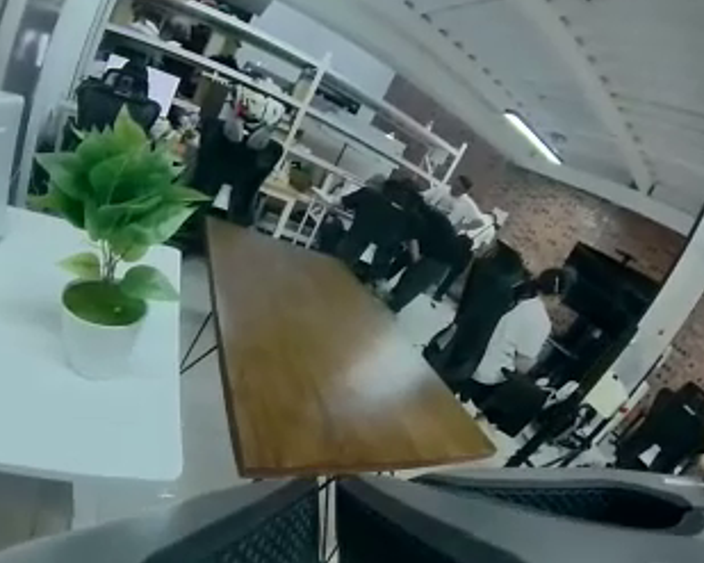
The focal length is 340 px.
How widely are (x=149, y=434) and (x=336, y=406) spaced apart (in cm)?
33.5

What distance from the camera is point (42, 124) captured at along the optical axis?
1758 mm

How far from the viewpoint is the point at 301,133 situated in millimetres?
3645

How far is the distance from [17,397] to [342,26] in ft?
13.635

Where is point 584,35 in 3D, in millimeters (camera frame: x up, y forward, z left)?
(2013, 2212, -1883)

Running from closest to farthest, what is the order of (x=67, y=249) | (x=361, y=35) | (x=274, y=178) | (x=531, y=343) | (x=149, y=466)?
(x=149, y=466) < (x=67, y=249) < (x=531, y=343) < (x=274, y=178) < (x=361, y=35)

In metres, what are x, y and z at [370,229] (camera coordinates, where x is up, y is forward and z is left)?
(0.403, 2.630, -0.141)

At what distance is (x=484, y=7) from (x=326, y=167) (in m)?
2.152

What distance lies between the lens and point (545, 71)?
3048mm

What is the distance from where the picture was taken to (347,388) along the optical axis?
0.660 metres

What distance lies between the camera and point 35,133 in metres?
1.677

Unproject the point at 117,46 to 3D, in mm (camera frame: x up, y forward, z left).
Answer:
(2104, 2332, 1992)

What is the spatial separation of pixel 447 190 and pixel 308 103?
1.800 meters

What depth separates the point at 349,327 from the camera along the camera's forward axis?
92.1 centimetres

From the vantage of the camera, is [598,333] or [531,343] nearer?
[531,343]

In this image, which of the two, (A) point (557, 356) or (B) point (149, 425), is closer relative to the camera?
(B) point (149, 425)

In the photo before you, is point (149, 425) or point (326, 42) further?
point (326, 42)

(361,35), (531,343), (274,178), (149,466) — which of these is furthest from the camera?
(361,35)

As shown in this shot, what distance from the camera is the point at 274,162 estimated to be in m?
2.127

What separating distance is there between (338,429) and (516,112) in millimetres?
4311

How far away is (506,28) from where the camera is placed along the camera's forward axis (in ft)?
8.937

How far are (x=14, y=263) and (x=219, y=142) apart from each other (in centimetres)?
165.8

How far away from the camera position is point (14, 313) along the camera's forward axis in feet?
1.154
